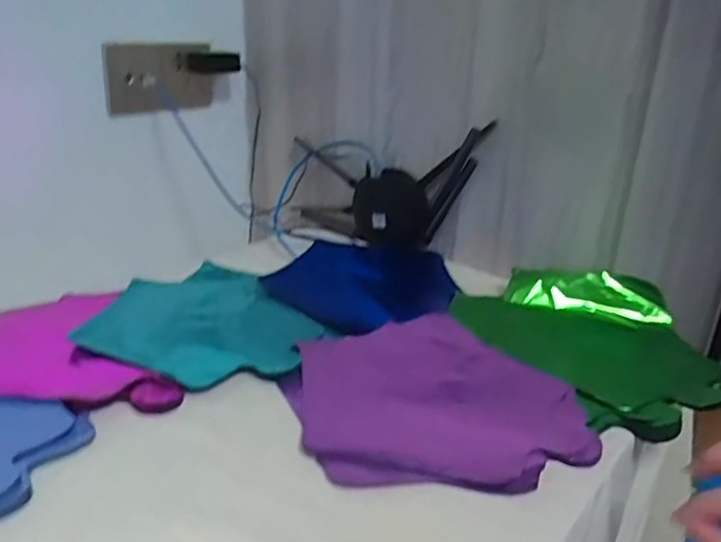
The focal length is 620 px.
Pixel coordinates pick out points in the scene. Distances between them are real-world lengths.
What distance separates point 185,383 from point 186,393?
10mm

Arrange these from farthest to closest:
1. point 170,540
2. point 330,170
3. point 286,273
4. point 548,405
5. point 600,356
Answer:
point 330,170
point 286,273
point 600,356
point 548,405
point 170,540

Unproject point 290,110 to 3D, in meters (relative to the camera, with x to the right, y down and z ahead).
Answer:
(-0.109, -0.247, 0.964)

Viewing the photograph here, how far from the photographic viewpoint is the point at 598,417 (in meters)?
0.543

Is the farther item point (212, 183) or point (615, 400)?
point (212, 183)

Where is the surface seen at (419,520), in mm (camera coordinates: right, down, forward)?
(40, 171, 428)

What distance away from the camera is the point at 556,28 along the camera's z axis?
0.604 meters

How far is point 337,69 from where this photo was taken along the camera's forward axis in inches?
34.91

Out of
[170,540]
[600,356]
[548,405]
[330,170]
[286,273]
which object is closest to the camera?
[170,540]

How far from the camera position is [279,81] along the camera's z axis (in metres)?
0.955

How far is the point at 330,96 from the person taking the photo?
3.004ft

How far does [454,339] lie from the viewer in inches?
24.91

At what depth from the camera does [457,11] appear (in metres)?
0.754

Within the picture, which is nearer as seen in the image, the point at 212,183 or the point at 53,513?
the point at 53,513

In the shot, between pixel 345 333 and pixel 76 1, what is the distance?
29.22 inches

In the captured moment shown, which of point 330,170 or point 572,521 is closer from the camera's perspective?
point 572,521

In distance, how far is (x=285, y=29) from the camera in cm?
91.0

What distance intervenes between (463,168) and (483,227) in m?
0.138

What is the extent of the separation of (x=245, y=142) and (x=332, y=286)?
0.368 meters

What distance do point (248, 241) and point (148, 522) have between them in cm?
51.4

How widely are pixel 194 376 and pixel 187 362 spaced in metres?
0.025

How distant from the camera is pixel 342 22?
2.789 feet

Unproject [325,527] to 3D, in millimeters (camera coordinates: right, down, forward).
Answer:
(-24, 175, 427)
